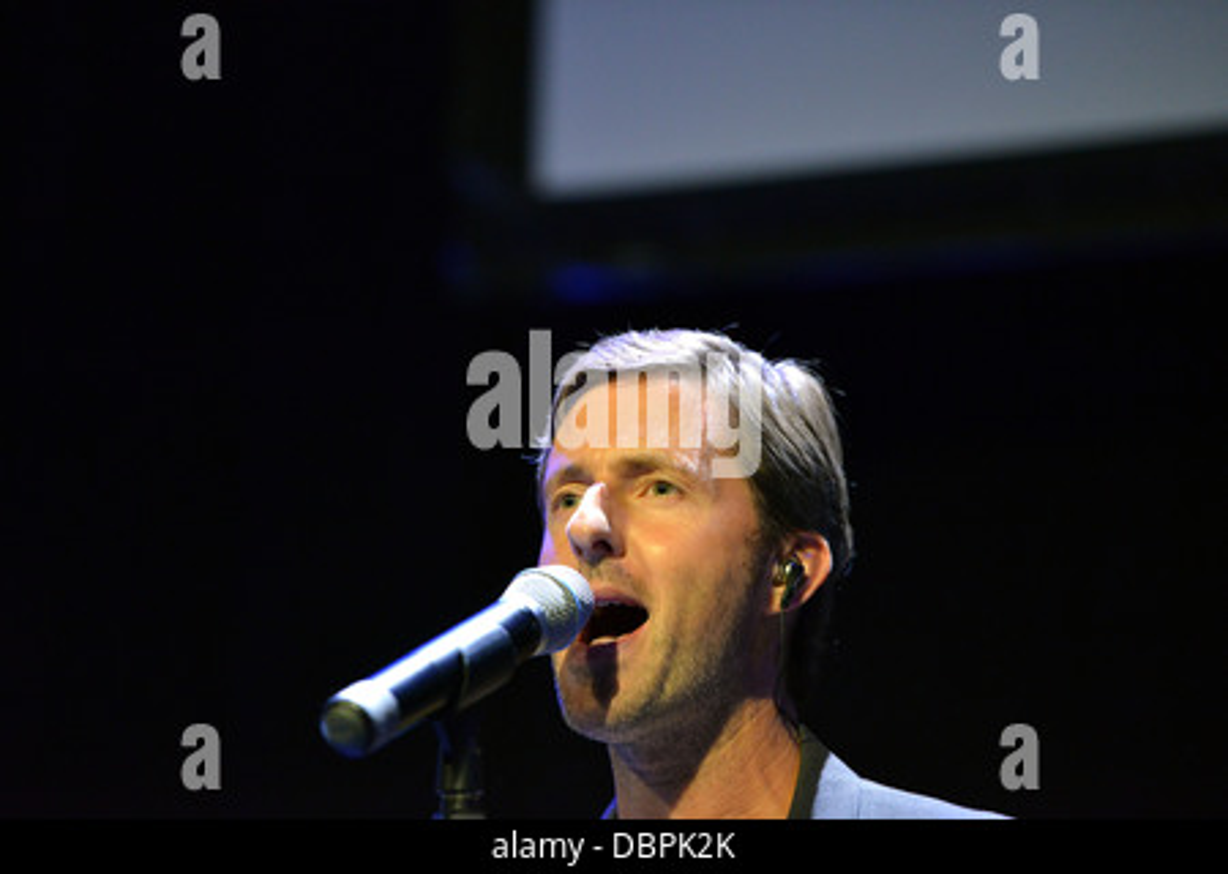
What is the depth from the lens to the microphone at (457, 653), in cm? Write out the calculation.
Opposite edges: (332, 747), (587, 580)
Real size parallel to the image plane ≈ 16.3 cm
Size in the image = √((587 − 332)² + (747 − 580)²) = 305 px
Focal length ≈ 4540 px
Depth = focal length × real size ÷ size in the image = 4540 × 16.3 ÷ 305 = 242.6 cm
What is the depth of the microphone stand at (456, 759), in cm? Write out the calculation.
Opposite edges: (460, 712), (460, 819)
Real size parallel to the image plane ≈ 5.8 cm
Size in the image = 819 − 712 = 107 px
Depth = focal length × real size ÷ size in the image = 4540 × 5.8 ÷ 107 = 246.1 cm
